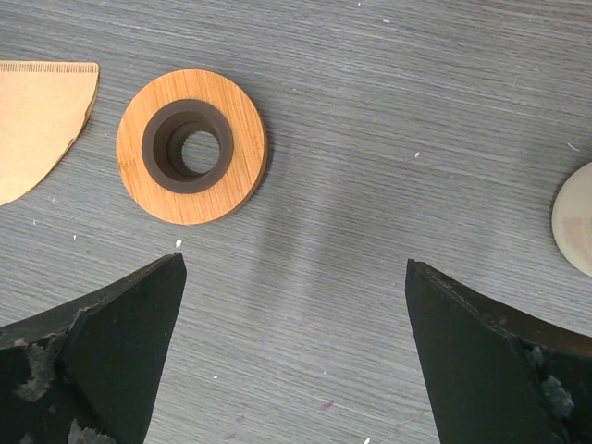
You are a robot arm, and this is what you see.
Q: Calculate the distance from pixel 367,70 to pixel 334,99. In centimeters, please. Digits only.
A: 2.9
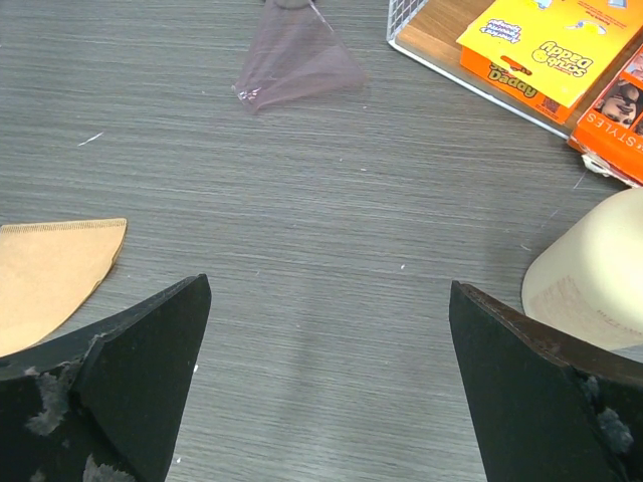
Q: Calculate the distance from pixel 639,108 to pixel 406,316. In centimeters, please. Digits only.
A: 23.9
